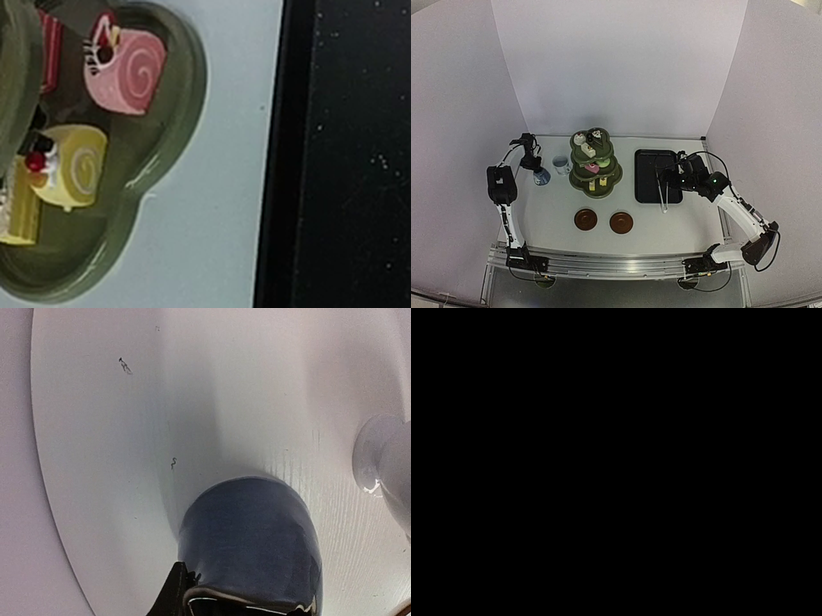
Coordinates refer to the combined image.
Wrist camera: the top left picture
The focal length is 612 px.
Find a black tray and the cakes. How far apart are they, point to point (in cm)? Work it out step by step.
Black tray: pixel (376, 116), depth ≈ 37.1 cm
Cakes: pixel (125, 66), depth ≈ 40.3 cm
Difference in the image plane ≈ 17.2 cm
Depth difference = 40.3 − 37.1 = 3.2 cm
Straight-line distance = √(difference in the image plane² + depth difference²) = √(17.2² + 3.2²) = 17.5 cm
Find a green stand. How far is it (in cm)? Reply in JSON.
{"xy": [185, 89], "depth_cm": 41.5}
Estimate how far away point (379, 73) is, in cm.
37.7
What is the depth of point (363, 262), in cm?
35.6
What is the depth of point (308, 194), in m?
0.377
